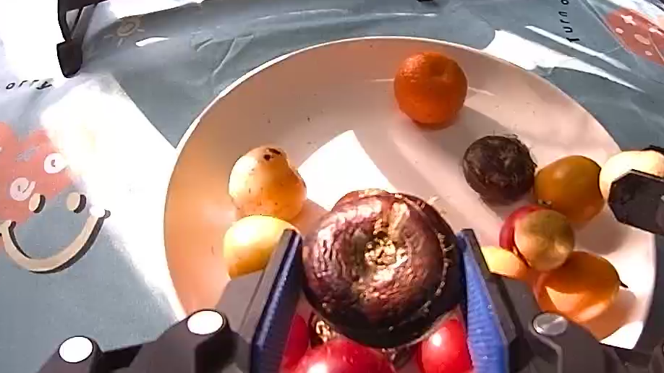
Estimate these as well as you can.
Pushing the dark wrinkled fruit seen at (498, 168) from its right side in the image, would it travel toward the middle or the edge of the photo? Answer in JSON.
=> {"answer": "the middle"}
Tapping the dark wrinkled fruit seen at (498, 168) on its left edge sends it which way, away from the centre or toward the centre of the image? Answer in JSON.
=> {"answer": "away from the centre"}
